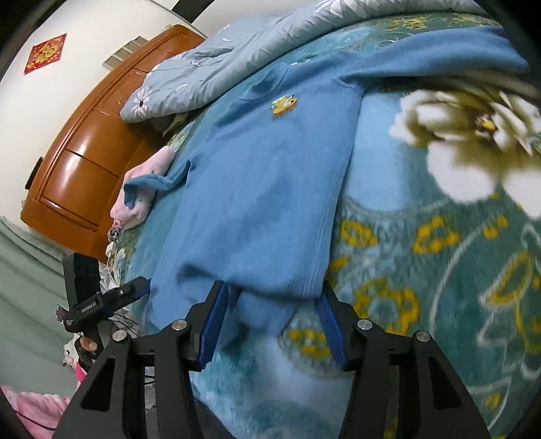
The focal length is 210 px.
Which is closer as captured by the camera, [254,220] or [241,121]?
[254,220]

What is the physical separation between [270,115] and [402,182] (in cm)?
21.3

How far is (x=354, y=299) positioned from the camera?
4.15 inches

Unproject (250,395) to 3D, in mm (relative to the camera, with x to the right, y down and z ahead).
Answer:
(-14, 119, 116)

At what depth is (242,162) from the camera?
24.3 cm

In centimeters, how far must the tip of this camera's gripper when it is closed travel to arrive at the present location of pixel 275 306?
1.5

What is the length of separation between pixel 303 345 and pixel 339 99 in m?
0.214

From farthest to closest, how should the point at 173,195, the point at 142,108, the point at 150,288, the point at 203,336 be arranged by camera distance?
the point at 142,108 > the point at 173,195 > the point at 150,288 > the point at 203,336

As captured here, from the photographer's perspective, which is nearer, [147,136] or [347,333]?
[347,333]

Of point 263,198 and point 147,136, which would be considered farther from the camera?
point 147,136

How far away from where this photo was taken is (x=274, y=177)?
17.6cm

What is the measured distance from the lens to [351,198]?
0.430 feet

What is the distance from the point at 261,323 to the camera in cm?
13.6

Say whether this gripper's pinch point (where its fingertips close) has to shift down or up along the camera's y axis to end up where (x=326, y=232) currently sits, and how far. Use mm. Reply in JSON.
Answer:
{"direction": "up", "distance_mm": 36}

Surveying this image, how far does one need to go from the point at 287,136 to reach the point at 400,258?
6.48 inches

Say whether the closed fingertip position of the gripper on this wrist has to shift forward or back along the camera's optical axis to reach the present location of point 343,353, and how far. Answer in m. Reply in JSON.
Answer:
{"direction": "back", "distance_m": 0.064}

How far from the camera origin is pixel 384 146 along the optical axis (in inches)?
4.92

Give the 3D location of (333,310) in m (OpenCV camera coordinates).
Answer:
(0.030, 0.036, 0.088)

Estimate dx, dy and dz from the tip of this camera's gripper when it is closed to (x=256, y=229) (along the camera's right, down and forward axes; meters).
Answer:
(-0.011, -0.038, 0.032)

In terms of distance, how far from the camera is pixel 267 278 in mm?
133

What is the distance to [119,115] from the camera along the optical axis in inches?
29.41

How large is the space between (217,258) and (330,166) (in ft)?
0.388

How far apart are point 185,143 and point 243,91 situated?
9.95 inches

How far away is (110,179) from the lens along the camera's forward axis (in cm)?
77.4

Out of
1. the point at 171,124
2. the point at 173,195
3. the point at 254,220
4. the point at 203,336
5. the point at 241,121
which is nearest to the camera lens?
the point at 203,336

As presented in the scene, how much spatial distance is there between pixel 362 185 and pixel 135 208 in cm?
53.0

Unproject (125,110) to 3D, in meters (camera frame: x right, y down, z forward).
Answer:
(-0.703, -0.595, 0.692)
